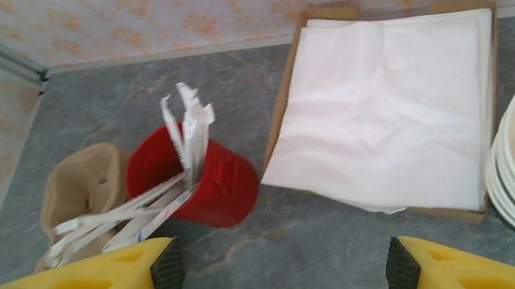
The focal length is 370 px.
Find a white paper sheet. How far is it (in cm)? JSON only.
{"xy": [388, 116], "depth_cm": 36.8}
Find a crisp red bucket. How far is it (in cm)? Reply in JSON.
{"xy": [221, 200], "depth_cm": 36.8}
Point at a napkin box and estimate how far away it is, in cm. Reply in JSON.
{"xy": [346, 13], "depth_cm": 42.7}
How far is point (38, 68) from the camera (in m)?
0.727
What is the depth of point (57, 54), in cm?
67.5
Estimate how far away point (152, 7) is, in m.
0.506
